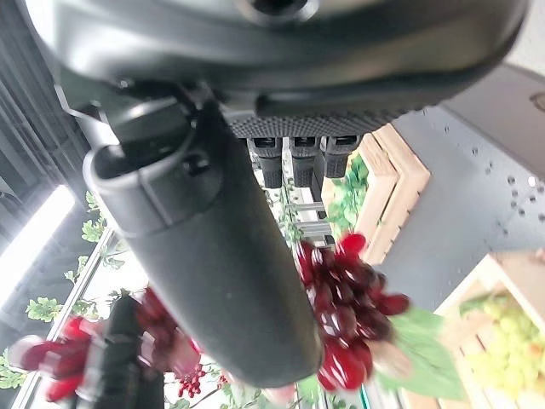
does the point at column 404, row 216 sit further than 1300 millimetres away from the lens no
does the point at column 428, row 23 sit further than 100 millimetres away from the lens no
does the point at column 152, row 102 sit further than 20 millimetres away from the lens yes
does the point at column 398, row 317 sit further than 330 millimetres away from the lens no
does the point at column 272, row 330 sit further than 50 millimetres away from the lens yes
